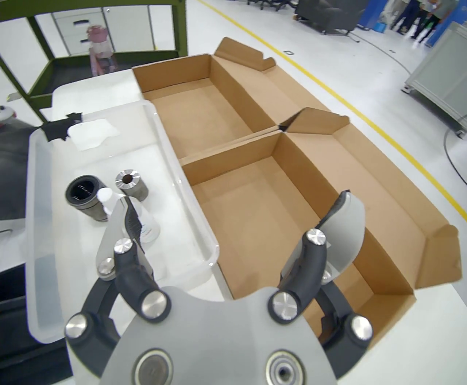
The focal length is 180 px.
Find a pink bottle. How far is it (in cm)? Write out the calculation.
Location: (103, 60)
Edges: (89, 52), (111, 46)
Apparent span = sqrt((111 - 89)^2 + (52 - 46)^2) = 23 px
Physical span ≈ 9.4 cm
Distance = focal length * physical span / apparent span = 180 * 9.4 / 23 = 73.6 cm
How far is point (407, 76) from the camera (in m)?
2.31
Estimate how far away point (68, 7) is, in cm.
43.9
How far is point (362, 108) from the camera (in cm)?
163.6
